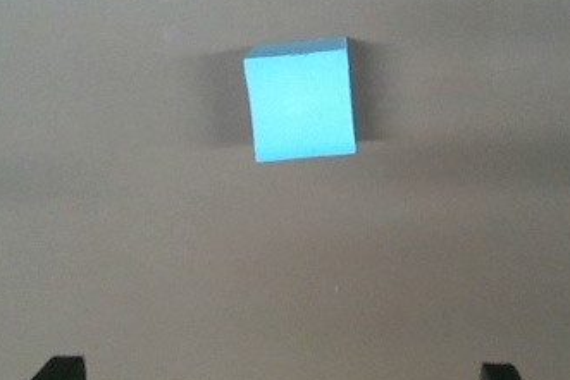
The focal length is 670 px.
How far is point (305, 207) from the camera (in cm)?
45.8
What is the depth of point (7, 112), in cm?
44.2
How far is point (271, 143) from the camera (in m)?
0.38
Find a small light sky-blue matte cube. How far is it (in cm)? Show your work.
Position in the image: (298, 81)
Opposite edges: (250, 104), (350, 95)
Span in the image = sqrt((350 - 250)**2 + (104 - 95)**2) = 100 px
Real span ~ 5.6 cm
Depth = focal length * real span / span in the image = 670 * 5.6 / 100 = 37.5 cm
